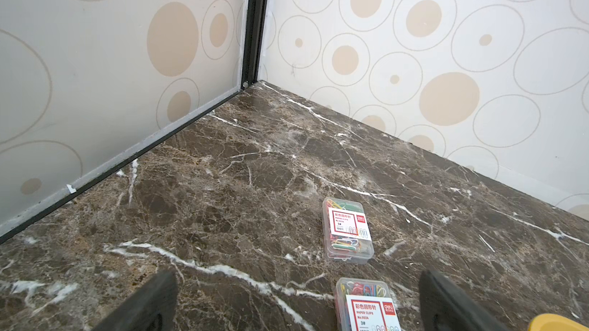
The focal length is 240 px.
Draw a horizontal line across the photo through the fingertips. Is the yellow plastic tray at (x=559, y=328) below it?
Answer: Yes.
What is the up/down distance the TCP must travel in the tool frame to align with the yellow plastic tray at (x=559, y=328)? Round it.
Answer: 13cm down.
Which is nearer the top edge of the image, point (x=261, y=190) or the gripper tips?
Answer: Point (x=261, y=190).
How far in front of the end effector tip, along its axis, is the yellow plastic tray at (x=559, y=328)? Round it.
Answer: 6cm.
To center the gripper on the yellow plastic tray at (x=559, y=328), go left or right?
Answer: Right.
